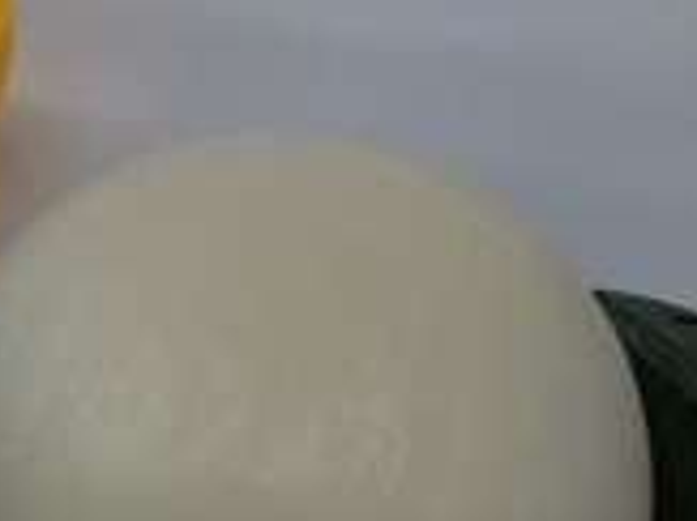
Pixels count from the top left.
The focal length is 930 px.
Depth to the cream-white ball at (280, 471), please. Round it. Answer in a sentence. In camera coordinates, the cream-white ball at (280, 471) has a depth of 3 in.
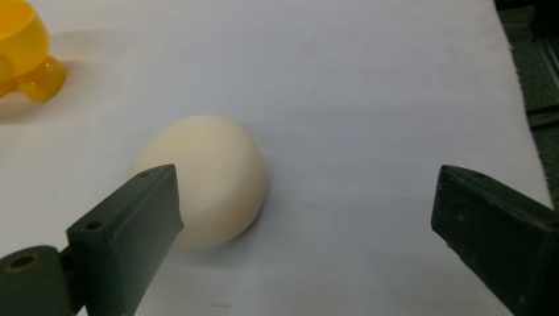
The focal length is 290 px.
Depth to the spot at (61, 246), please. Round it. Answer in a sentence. In camera coordinates, the spot at (61, 246) has a depth of 7 in.
